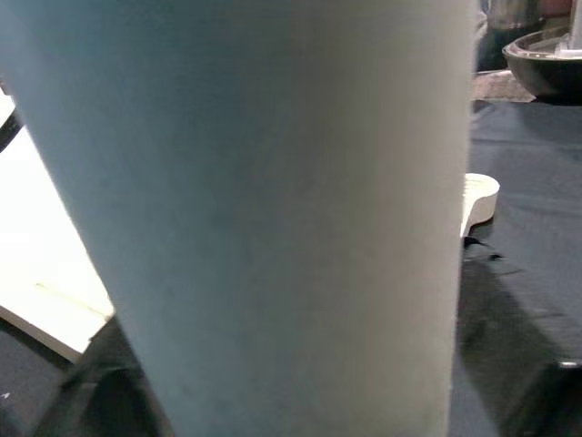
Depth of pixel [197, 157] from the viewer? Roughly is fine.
That's 5 centimetres.
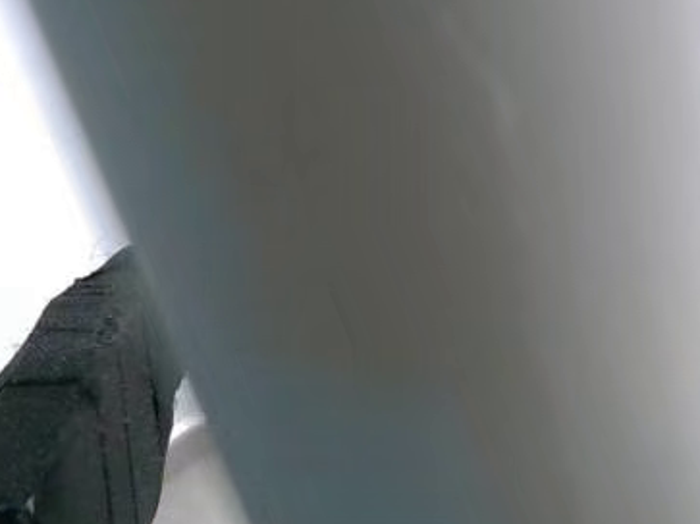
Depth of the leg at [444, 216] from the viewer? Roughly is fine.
That's 5 centimetres.
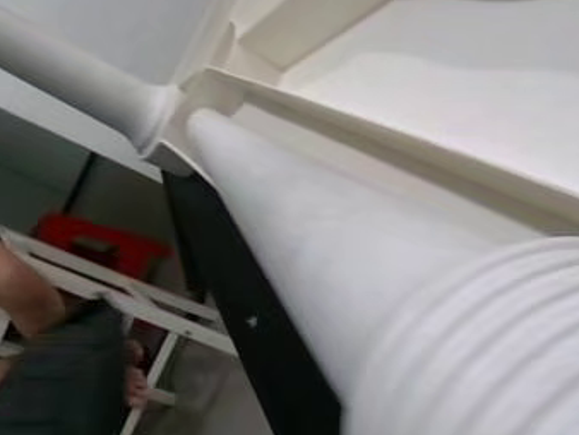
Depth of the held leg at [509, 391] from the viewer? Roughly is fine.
That's 8 centimetres.
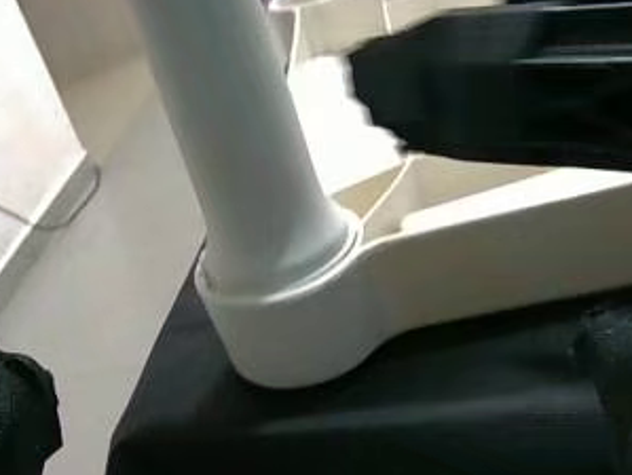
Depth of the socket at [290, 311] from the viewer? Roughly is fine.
That's 22 centimetres.
